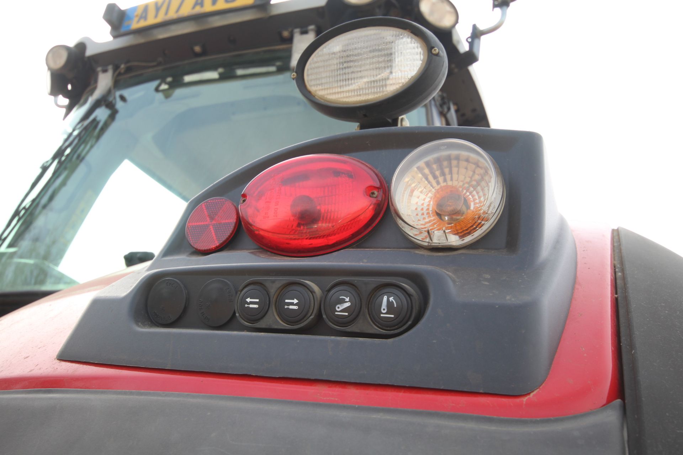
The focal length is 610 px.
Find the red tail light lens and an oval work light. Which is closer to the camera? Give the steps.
Red tail light lens: at (312, 204), depth: about 58.7 cm
Oval work light: at (371, 70), depth: about 65.4 cm
Depths: 58.7 < 65.4
Closer: red tail light lens
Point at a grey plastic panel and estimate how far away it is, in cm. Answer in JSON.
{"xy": [455, 286], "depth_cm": 50.2}
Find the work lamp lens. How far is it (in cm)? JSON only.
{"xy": [364, 65], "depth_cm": 65.7}
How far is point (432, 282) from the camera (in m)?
0.508
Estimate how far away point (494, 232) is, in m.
0.548
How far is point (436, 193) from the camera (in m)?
0.548
